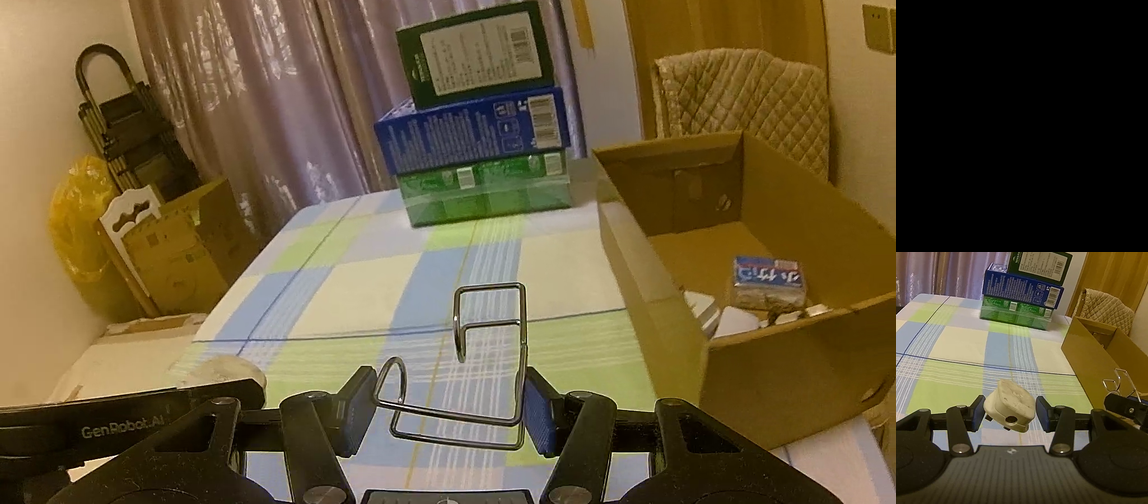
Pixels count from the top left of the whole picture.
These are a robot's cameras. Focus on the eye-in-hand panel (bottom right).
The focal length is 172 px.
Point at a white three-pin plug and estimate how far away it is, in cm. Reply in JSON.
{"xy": [1010, 407], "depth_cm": 12.8}
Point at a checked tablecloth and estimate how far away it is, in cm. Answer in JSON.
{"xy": [947, 372], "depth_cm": 37.7}
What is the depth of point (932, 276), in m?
1.32
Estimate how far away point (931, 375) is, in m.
0.36
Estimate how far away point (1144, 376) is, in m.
0.42
